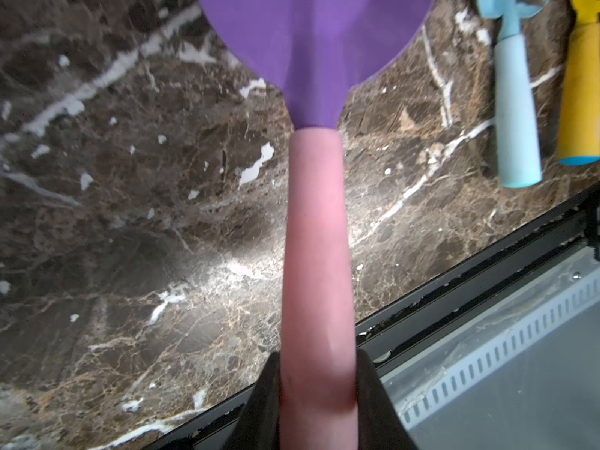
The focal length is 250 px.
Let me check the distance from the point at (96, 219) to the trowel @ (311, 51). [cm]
14.8
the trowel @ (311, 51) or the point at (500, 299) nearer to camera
trowel @ (311, 51)
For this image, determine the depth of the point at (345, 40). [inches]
3.1
